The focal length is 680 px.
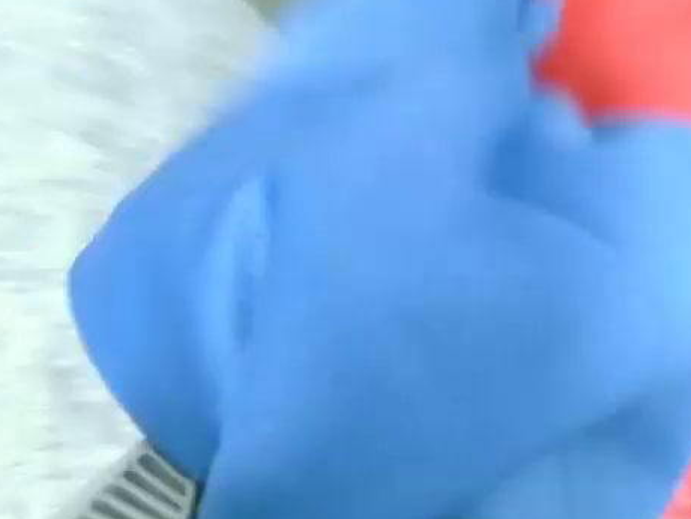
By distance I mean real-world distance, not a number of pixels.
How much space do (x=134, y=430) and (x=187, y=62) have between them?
13.7 centimetres

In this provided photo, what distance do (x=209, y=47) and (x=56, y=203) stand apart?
0.258ft

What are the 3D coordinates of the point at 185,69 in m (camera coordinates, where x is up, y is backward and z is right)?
(0.067, -0.242, -0.057)

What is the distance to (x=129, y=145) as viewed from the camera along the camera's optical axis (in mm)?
243

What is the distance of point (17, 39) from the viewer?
238mm

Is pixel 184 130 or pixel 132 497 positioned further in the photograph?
pixel 184 130

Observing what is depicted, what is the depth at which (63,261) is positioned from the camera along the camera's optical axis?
244 mm

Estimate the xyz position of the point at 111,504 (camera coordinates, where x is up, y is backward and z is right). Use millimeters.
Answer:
(-34, -92, -33)

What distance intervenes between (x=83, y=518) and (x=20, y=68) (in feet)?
0.649

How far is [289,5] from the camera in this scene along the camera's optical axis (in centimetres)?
24.3

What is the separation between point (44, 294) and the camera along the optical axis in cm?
24.4

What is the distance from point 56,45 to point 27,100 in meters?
0.022

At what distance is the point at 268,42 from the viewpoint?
9.62 inches

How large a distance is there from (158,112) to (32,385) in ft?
0.367

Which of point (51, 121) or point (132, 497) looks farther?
point (51, 121)

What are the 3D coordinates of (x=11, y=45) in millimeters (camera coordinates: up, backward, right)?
(75, -238, -118)

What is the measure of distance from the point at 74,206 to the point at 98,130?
0.029 metres

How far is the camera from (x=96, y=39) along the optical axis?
24.0 cm

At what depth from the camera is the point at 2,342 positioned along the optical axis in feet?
0.800

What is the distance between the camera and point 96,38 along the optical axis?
24.0 centimetres
